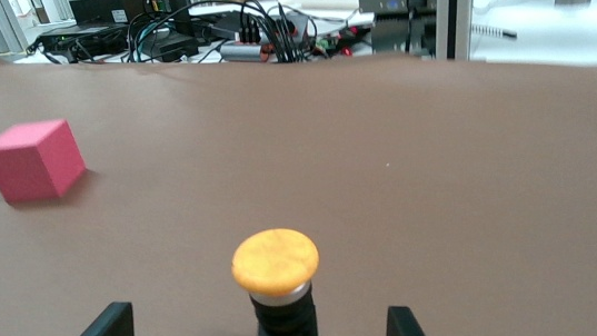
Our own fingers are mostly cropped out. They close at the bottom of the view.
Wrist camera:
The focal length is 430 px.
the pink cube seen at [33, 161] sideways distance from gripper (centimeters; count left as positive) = +23
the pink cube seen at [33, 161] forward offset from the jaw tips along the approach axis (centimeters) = 24
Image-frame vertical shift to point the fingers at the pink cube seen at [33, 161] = up
